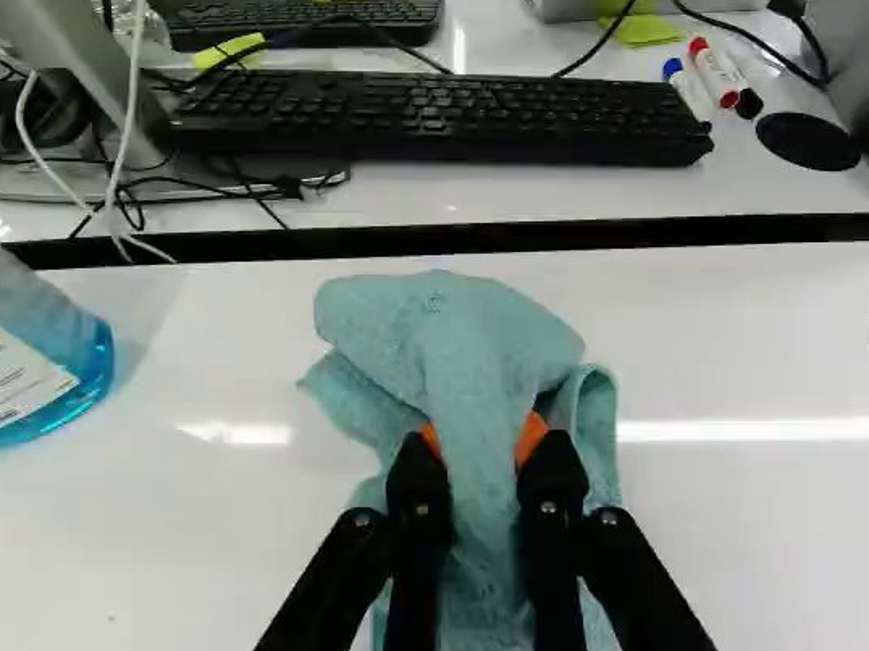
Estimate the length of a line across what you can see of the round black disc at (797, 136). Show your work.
True span ≈ 9.0 cm
Opposite edges: (759, 124), (860, 158)
Span in the image = sqrt((860 - 759)^2 + (158 - 124)^2) = 107 px
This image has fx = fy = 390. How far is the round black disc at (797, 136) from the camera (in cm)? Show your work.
Depth = focal length * true span / span in the image = 390 * 9.0 / 107 = 32.8 cm
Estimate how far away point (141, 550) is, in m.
0.186
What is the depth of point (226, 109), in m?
0.314
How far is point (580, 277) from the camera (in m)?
0.273
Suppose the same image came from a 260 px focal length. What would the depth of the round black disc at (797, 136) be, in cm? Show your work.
Depth = focal length * true span / span in the image = 260 * 9.0 / 107 = 21.9 cm
